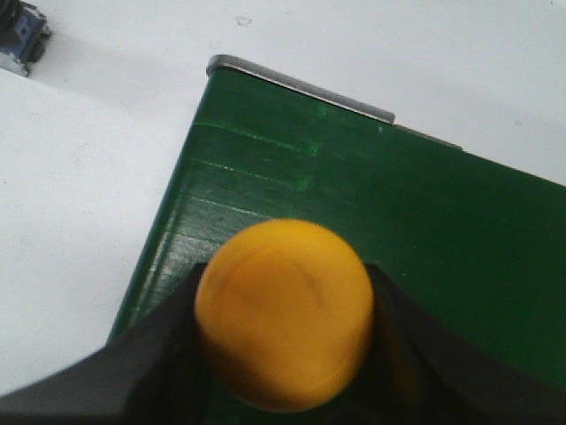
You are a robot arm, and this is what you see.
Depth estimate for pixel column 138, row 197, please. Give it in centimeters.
Pixel column 138, row 197 has a depth from the camera of 23 cm.
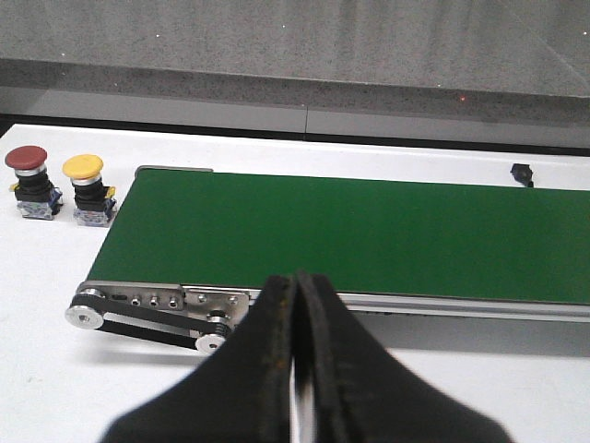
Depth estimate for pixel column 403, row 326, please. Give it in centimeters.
Pixel column 403, row 326 has a depth from the camera of 42 cm.
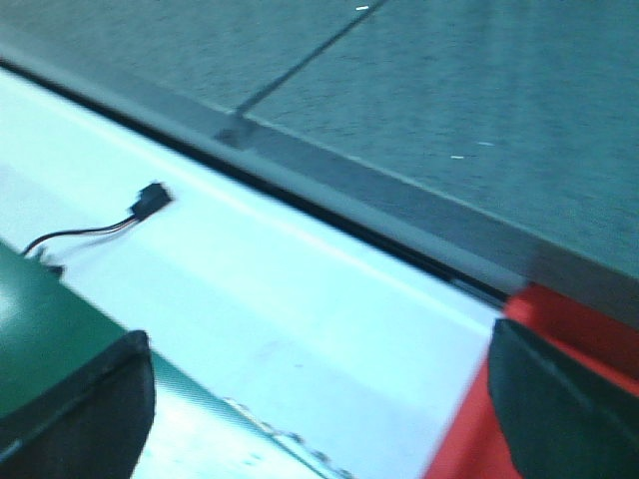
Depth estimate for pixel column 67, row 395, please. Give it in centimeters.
Pixel column 67, row 395 has a depth from the camera of 8 cm.
